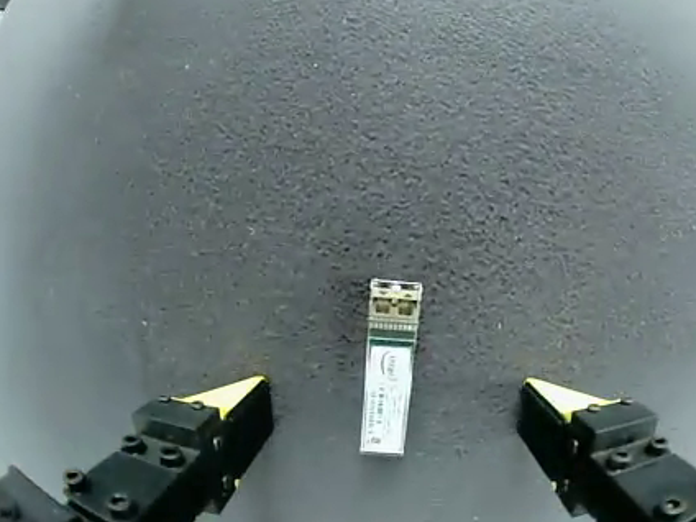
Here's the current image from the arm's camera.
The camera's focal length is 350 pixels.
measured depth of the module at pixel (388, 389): 3.7 in.
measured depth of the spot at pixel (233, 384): 3.9 in.
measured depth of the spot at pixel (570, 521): 3.7 in.
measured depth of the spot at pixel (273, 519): 4.3 in.
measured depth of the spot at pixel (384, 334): 3.6 in.
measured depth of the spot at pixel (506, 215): 3.7 in.
